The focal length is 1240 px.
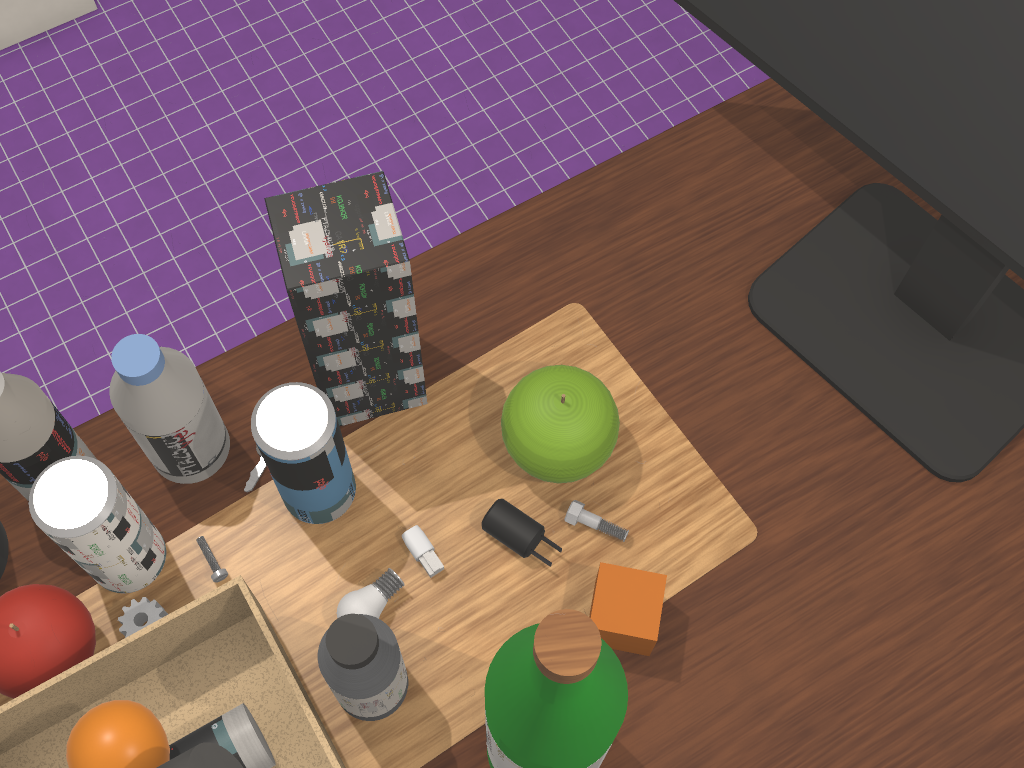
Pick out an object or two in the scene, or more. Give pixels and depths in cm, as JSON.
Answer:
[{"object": "box", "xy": [351, 294], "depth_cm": 75.4}, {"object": "can", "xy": [304, 451], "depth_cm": 77.0}]

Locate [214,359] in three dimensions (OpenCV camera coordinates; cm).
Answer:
(-22.6, -1.9, 94.4)

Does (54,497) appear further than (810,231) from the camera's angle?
No

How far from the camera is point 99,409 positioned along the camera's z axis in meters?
1.911

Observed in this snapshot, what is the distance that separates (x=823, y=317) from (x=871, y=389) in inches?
2.65

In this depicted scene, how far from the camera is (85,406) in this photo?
1.913 metres

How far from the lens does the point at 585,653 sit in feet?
1.808

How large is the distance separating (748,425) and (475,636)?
25.6 cm

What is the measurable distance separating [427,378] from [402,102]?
131.9 cm

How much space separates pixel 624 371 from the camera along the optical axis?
0.943 metres

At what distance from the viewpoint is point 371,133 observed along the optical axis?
2.132m

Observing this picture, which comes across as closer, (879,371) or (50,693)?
(50,693)

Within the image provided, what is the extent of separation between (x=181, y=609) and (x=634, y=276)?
42.6 cm

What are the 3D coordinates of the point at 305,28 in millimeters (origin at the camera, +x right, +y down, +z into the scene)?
(-369, -636, 2225)

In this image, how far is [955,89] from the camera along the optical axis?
0.760 m

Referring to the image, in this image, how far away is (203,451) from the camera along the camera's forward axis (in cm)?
86.8

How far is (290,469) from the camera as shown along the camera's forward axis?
786mm
